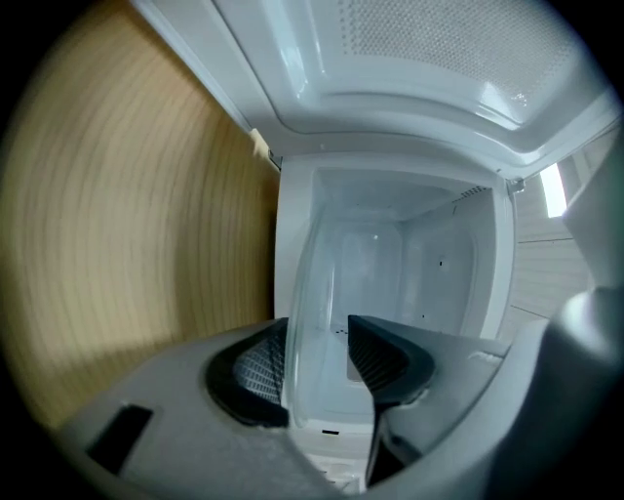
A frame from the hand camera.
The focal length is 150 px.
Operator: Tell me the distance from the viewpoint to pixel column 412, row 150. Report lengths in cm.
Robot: 7.8
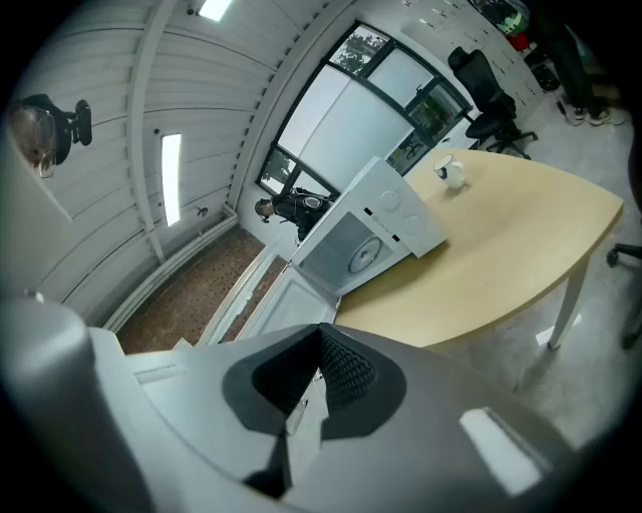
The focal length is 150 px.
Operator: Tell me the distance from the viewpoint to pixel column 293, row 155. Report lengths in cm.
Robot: 273.8
